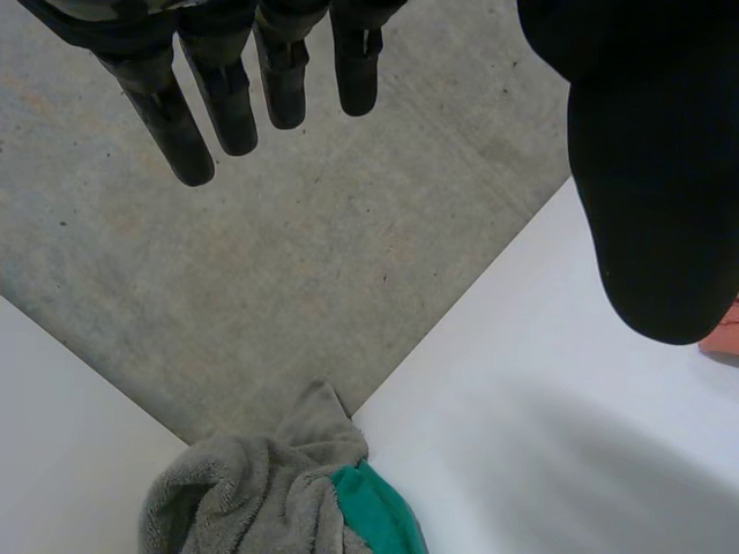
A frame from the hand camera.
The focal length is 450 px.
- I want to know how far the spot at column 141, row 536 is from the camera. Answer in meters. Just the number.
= 0.366
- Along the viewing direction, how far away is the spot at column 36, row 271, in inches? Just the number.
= 23.6
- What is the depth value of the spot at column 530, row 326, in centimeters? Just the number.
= 41.9
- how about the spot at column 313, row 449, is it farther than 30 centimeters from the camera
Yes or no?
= Yes
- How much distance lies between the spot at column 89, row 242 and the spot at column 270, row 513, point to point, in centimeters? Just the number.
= 44.1
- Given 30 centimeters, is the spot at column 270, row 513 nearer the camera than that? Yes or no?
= No
